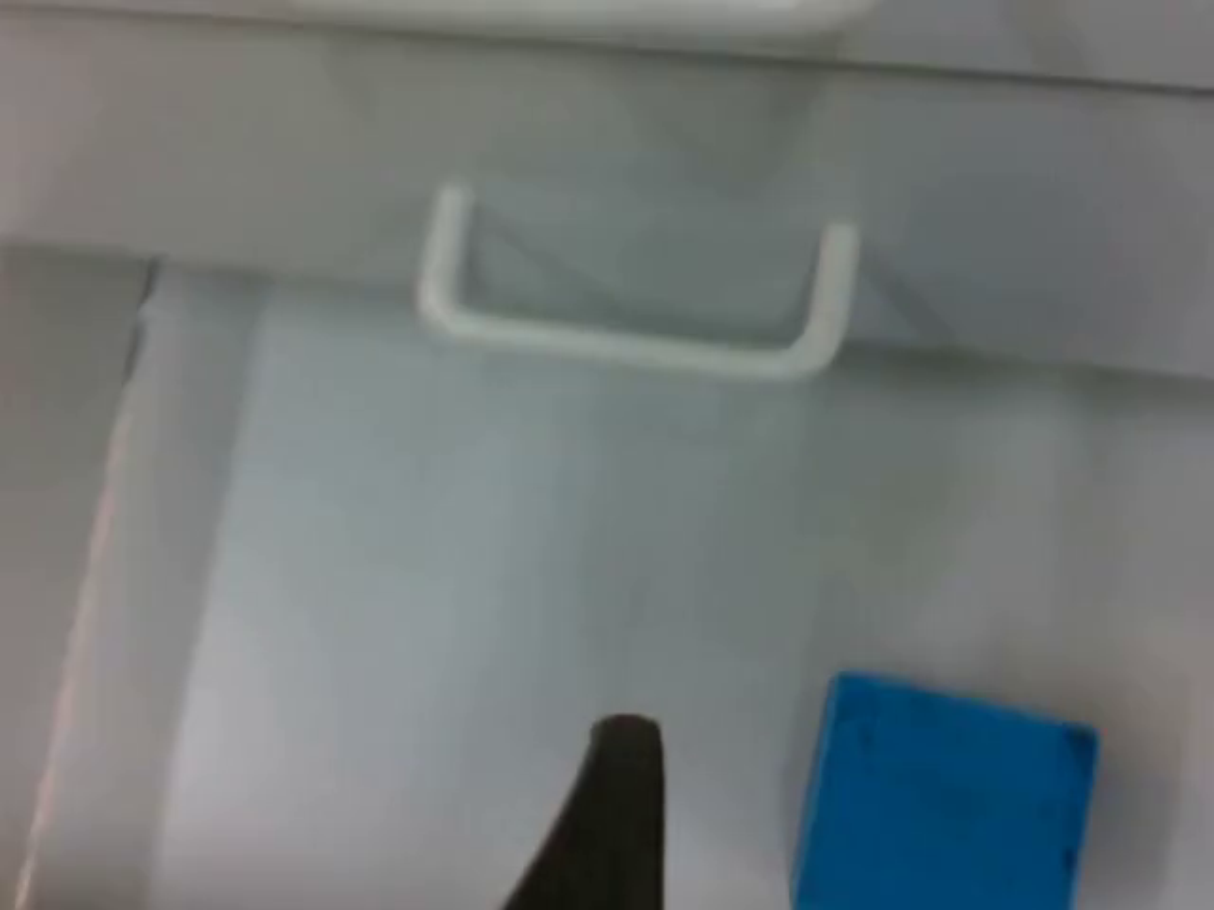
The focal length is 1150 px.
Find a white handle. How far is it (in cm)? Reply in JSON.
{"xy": [441, 279], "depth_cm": 21.5}
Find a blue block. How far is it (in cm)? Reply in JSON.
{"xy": [945, 800], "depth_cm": 22.8}
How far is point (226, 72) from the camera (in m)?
0.19
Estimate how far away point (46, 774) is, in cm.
31.3
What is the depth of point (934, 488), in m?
0.31
